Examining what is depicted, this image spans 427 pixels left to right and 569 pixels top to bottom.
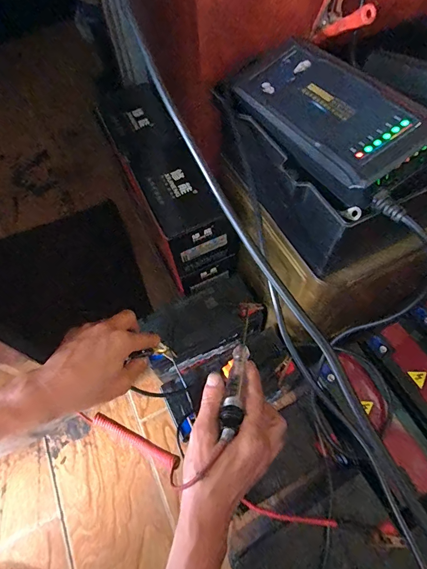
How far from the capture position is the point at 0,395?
1.114 feet

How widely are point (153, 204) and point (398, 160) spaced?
0.972ft

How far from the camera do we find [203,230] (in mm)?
434

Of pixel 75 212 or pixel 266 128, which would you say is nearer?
pixel 266 128

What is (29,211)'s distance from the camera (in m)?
0.833

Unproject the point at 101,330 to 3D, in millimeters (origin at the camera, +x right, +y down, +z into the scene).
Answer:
(-125, 50, 392)

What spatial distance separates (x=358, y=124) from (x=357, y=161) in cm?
3.6

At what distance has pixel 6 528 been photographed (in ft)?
1.790

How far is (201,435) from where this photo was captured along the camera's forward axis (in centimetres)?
34.9

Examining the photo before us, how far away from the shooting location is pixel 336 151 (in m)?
0.260

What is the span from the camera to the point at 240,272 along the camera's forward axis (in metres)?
0.551

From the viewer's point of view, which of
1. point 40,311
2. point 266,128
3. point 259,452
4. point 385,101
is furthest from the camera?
point 40,311

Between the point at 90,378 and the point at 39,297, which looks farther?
the point at 39,297

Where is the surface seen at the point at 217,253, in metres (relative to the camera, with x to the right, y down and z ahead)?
(0.006, -0.046, 0.498)

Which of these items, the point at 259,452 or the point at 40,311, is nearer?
the point at 259,452

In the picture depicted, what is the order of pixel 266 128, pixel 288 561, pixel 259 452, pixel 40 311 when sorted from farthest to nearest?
pixel 40 311
pixel 288 561
pixel 259 452
pixel 266 128

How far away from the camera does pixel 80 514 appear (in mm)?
556

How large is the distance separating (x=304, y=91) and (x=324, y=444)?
1.269ft

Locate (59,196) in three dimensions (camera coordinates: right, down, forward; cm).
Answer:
(-37.8, -21.6, 84.1)

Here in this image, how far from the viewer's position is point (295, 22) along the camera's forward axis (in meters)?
0.340

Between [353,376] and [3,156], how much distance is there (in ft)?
3.120

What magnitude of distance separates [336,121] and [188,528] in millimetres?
369

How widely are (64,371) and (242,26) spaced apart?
391 mm
